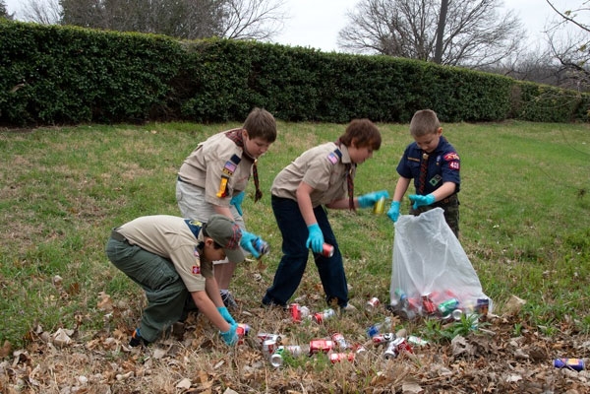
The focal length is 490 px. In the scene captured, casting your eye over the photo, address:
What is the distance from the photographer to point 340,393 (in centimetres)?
264

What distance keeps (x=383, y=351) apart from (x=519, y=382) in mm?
816

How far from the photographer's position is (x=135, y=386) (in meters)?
2.72

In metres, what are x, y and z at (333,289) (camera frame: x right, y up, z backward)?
(0.31, -0.73, -3.89)

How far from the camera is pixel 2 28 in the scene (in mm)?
7805

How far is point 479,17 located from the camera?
30609 millimetres

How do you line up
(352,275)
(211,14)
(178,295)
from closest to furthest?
(178,295)
(352,275)
(211,14)

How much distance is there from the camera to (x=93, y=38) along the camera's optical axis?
28.9ft

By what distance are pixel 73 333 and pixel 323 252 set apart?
5.93 ft

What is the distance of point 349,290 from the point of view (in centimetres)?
437

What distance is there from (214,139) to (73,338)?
1.67 metres

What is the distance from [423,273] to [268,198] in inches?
138

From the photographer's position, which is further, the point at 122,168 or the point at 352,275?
the point at 122,168

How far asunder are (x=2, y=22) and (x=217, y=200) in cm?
674

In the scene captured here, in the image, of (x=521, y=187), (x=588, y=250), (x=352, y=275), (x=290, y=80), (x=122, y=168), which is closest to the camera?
(x=352, y=275)

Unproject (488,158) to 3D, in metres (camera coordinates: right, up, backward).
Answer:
(4.93, 0.99, -12.55)

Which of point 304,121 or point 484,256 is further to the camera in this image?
point 304,121

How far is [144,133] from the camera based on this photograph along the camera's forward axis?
940 centimetres

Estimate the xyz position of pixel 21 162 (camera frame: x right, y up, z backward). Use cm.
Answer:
(-388, 50, -698)

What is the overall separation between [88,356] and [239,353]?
0.96 meters

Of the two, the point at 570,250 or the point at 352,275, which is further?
the point at 570,250

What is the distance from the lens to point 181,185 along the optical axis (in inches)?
144

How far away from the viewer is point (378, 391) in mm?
2637
